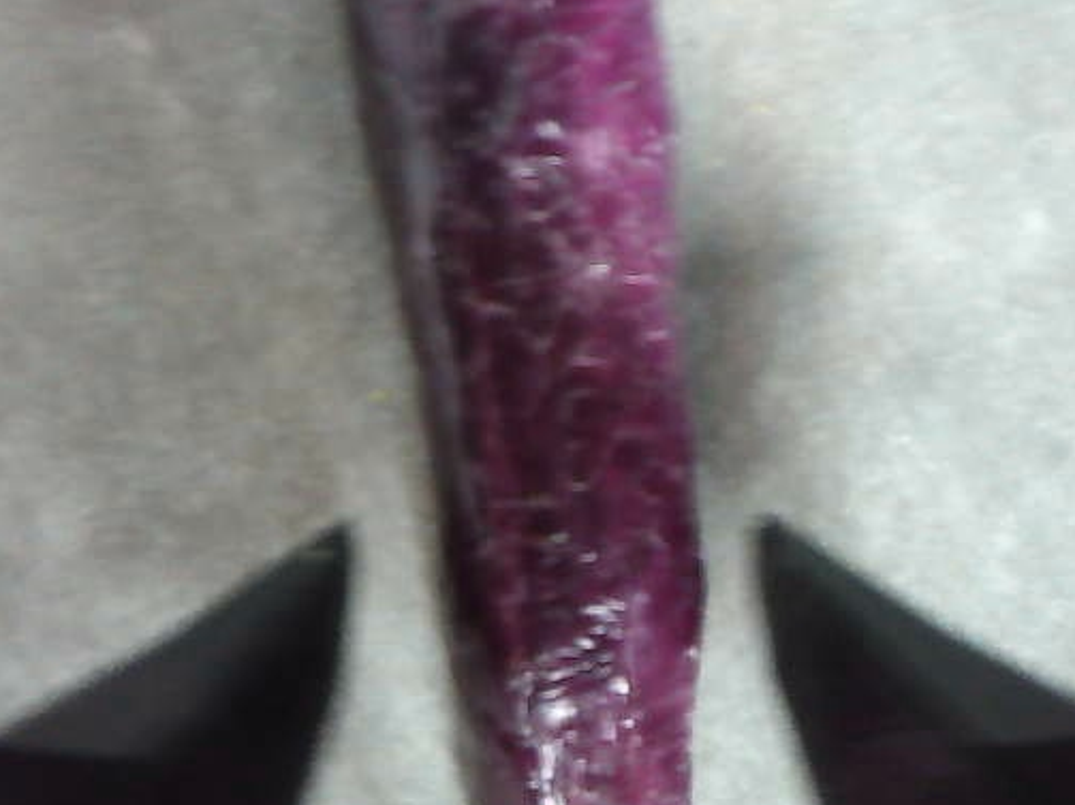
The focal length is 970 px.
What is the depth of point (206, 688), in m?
0.084
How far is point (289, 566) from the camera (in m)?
0.119
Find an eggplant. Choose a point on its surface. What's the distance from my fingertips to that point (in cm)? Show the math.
Where the fingertips would meet: at (554, 551), depth ≈ 13.3 cm
Eggplant: at (518, 109), depth ≈ 11.5 cm
Forward = object depth - fingertip depth = 11.5 - 13.3 = -1.8 cm
Right of the fingertips ≈ -0.4 cm
Down from the fingertips ≈ -5.6 cm
Total distance = sqrt(forward^2 + right^2 + down^2) = sqrt((-1.8)^2 + (-0.4)^2 + (-5.6)^2) = 5.9 cm
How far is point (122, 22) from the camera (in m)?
0.150
